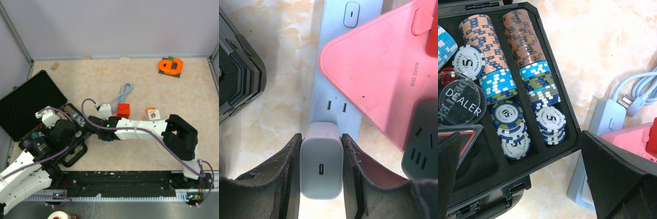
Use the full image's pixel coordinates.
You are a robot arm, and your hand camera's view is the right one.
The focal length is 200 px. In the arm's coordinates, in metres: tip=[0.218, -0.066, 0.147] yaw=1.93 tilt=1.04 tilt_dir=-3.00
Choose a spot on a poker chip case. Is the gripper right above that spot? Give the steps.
Poker chip case: at (462, 178)
Where the gripper would land: (497, 135)
Offset right in the picture ~ -0.036 m
Offset up in the picture ~ -0.046 m
Picture right, in the arm's axes = (cos(yaw), sin(yaw)) = (cos(1.93), sin(1.93)) = (-0.352, 0.936)
Picture up, in the arm's axes = (-sin(yaw), cos(yaw)) = (-0.936, -0.352)
Move = offset right * picture right + offset up * picture up = -0.036 * (-0.352, 0.936) + (-0.046) * (-0.936, -0.352) = (0.056, -0.018) m
Goal = tip + move = (0.218, -0.066) + (0.056, -0.018) = (0.274, -0.084) m
Length of the move = sqrt(0.056**2 + (-0.018)**2) = 0.059 m
Lined up (within 0.02 m)? 0.059 >= 0.02, so no
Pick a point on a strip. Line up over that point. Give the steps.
Strip: at (604, 121)
Where the gripper would land: (497, 135)
Offset right in the picture ~ 0.184 m
Offset up in the picture ~ 0.023 m
Picture right, in the arm's axes = (cos(yaw), sin(yaw)) = (cos(1.93), sin(1.93)) = (-0.352, 0.936)
Picture up, in the arm's axes = (-sin(yaw), cos(yaw)) = (-0.936, -0.352)
Move = offset right * picture right + offset up * picture up = 0.184 * (-0.352, 0.936) + 0.023 * (-0.936, -0.352) = (-0.086, 0.164) m
Goal = tip + move = (0.218, -0.066) + (-0.086, 0.164) = (0.132, 0.098) m
Length of the move = sqrt((-0.086)**2 + 0.164**2) = 0.185 m
Already lined up (within 0.02 m)? 0.185 >= 0.02, so no
